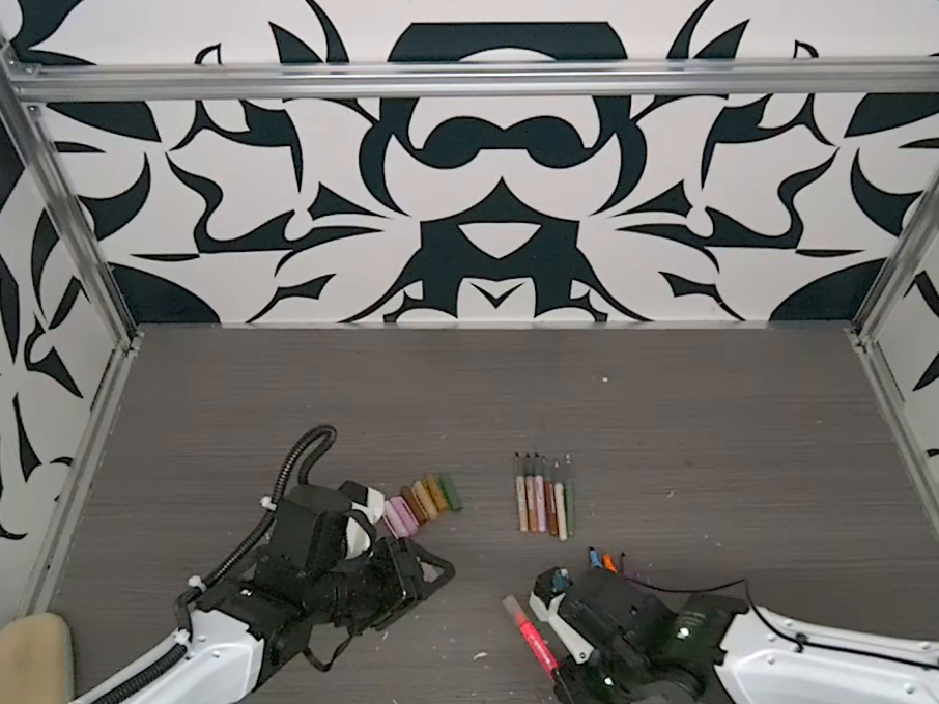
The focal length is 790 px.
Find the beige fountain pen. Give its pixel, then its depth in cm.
(519, 489), 103.6 cm
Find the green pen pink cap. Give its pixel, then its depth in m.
(571, 500), 1.024 m
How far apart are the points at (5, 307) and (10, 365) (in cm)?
7.4
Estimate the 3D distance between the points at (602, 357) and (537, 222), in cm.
25.4
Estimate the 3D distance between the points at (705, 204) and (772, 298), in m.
0.22
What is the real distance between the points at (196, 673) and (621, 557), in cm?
57.6
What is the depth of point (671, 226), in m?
1.16
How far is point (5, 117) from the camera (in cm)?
97.0
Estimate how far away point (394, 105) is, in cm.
100.1
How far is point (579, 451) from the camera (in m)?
1.08
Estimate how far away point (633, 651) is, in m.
0.65
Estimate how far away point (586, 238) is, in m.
1.15
